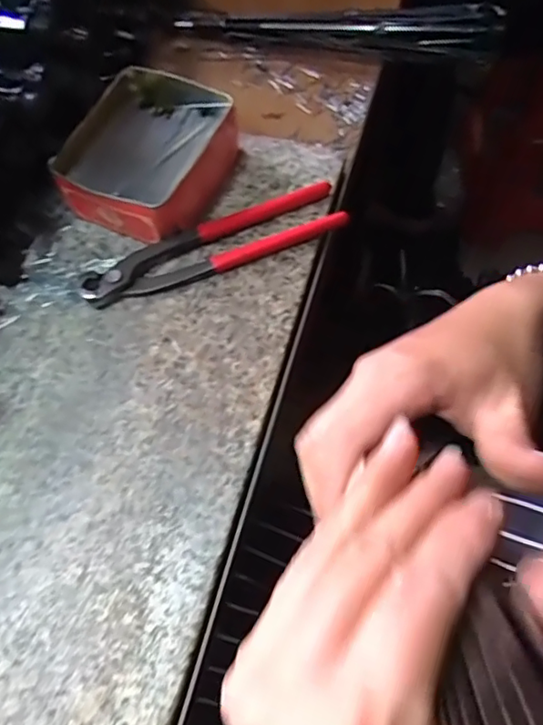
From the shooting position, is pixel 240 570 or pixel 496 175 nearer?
pixel 240 570

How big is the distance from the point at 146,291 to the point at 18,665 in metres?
0.240

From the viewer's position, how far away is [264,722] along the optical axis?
0.416 feet

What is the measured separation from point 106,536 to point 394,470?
0.225 meters

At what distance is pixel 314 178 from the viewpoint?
448 millimetres

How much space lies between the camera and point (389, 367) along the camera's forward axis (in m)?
0.221

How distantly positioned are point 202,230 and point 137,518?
20.3 cm

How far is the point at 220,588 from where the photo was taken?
0.328 m

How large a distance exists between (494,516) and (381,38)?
1.542 ft

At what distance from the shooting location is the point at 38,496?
0.351 metres

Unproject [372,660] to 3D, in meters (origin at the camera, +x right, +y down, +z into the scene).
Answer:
(0.022, 0.066, 0.126)

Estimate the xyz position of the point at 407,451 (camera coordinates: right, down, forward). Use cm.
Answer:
(4.2, 2.7, 17.6)

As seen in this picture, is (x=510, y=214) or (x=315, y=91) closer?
(x=315, y=91)

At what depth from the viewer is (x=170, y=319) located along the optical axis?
0.400 m

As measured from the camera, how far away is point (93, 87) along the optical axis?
430mm

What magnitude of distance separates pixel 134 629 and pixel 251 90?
0.444 metres

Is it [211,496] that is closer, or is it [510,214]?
[211,496]

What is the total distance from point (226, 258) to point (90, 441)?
0.157 m

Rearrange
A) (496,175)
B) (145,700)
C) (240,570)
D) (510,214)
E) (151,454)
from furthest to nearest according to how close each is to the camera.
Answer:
(510,214) → (496,175) → (240,570) → (151,454) → (145,700)

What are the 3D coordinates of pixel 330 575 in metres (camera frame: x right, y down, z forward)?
(0.015, 0.055, 0.149)

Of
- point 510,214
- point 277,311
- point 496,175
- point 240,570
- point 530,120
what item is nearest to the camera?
point 277,311

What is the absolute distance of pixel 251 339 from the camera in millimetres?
391

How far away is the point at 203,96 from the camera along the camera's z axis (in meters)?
0.434
